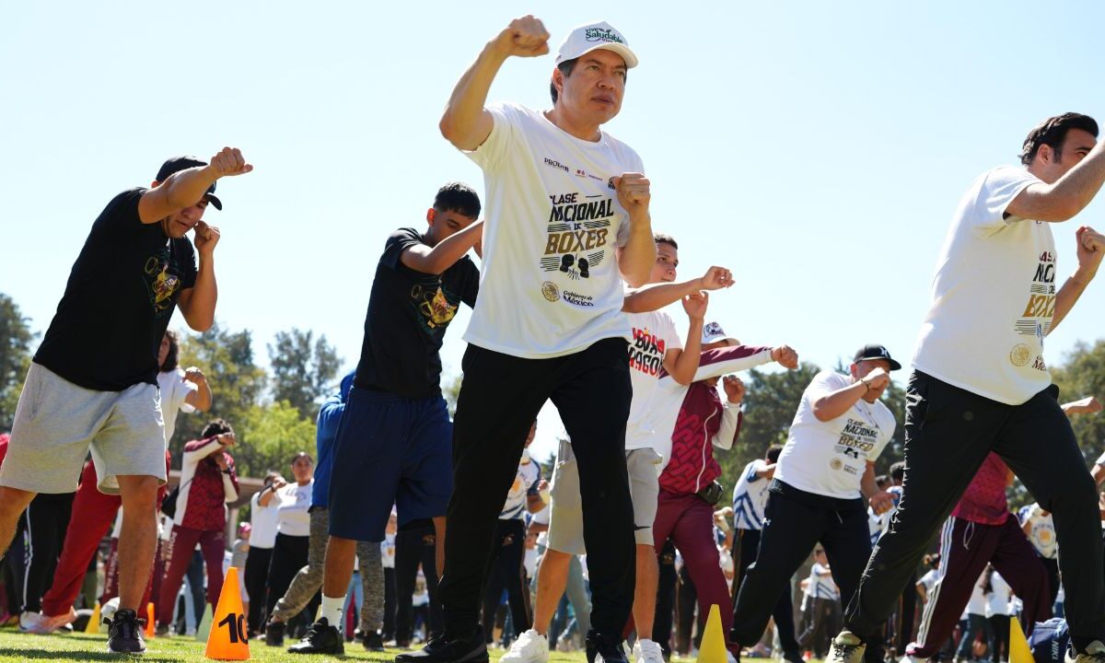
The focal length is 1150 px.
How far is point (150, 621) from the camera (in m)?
11.797
